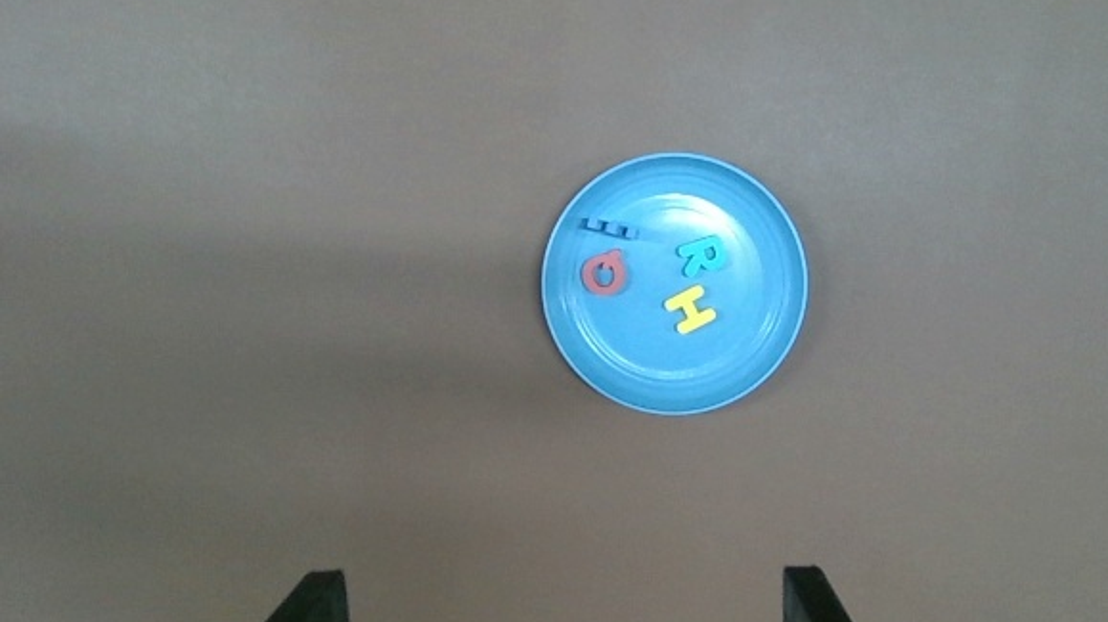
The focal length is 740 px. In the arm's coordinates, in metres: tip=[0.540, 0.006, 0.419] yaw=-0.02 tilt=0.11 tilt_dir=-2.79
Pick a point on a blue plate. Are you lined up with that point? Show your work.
Blue plate: pixel (674, 278)
Spot straight below the gripper: (651, 303)
Gap right in the image ≈ 0.018 m
Gap up in the image ≈ 0.019 m
Image right, in the arm's axes = (cos(yaw), sin(yaw)) = (cos(-0.02), sin(-0.02)) = (1.000, -0.020)
Image up, in the arm's axes = (-sin(yaw), cos(yaw)) = (0.020, 1.000)
Move = gap right · image right + gap up · image up = 0.018 · (1.000, -0.020) + 0.019 · (0.020, 1.000) = (0.018, 0.019) m
New position = tip + move = (0.540, 0.006) + (0.018, 0.019) = (0.558, 0.025) m
Length of the move = √(0.018² + 0.019²) = 0.026 m
Lined up (within 0.02 m)? 0.026 ≥ 0.02, so no
